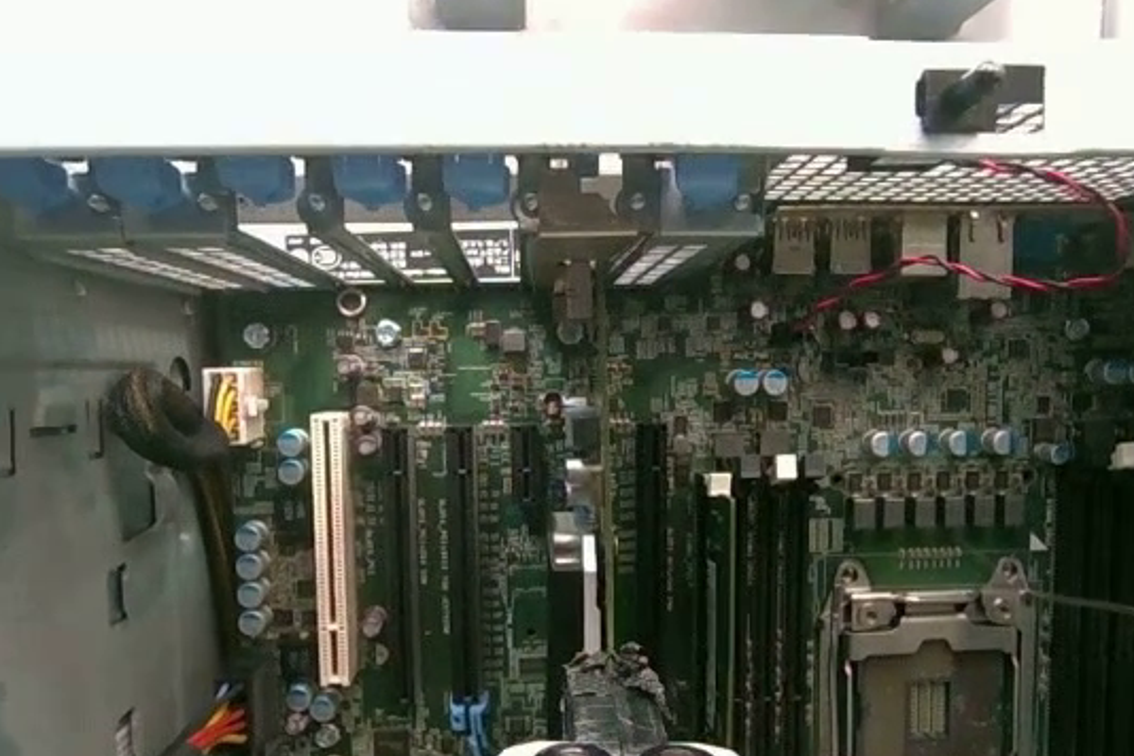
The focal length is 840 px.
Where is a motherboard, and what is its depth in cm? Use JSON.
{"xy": [763, 489], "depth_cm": 27.2}
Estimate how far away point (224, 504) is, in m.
0.266
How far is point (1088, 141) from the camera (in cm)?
12.4
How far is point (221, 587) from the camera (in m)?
0.267
